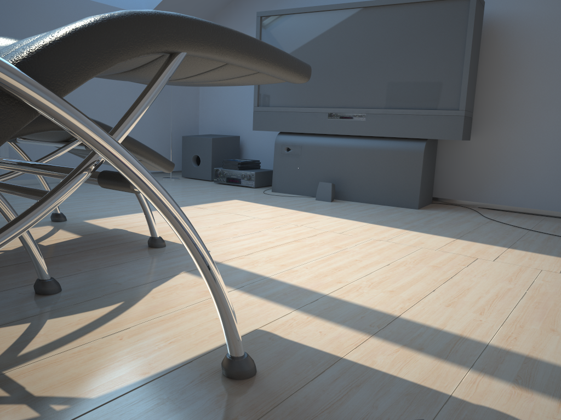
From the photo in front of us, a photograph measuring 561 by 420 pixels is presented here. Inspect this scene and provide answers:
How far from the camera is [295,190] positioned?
3.90m

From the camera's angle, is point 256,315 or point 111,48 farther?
point 256,315

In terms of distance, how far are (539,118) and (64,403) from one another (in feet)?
11.2

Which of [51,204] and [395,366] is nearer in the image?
[51,204]

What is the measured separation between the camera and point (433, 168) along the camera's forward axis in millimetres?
3660

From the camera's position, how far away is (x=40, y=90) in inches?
23.8

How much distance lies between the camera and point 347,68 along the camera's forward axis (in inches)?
142

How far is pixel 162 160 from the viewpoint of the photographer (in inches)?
83.6

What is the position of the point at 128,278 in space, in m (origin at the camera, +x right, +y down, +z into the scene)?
(-0.51, 0.23, 1.63)

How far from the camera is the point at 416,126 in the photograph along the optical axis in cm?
339

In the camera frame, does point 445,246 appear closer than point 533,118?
Yes

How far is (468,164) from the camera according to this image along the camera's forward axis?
143 inches

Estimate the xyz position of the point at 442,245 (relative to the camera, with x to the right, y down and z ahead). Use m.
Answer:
(0.78, 0.17, 2.33)

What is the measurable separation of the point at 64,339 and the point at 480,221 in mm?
2583

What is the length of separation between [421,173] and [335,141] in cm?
70

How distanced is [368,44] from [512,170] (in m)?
1.37

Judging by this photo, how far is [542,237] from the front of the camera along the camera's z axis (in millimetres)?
2639

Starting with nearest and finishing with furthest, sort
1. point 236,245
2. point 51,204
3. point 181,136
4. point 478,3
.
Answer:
1. point 51,204
2. point 236,245
3. point 478,3
4. point 181,136

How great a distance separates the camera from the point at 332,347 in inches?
46.4

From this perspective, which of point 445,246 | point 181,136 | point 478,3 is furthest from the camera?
point 181,136

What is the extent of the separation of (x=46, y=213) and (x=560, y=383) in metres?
1.07

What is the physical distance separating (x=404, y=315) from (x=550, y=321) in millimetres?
425

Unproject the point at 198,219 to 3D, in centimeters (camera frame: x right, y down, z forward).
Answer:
(-46, 5, 270)
